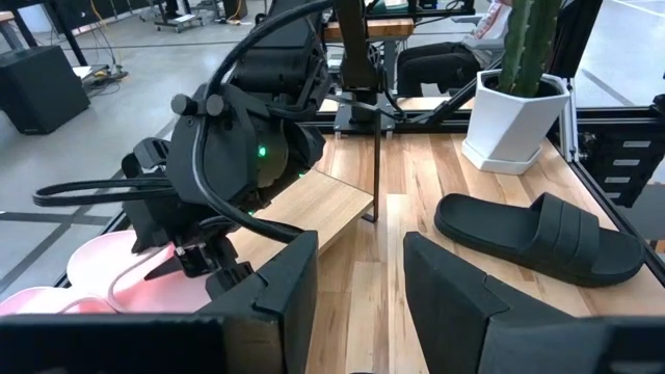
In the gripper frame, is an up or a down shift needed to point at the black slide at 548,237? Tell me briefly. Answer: Move the gripper down.
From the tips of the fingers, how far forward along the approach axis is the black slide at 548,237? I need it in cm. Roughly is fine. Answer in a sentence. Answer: In the pointing direction, the distance still to close between the jaws and the black slide at 548,237 is 26 cm.
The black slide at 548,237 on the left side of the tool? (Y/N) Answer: N
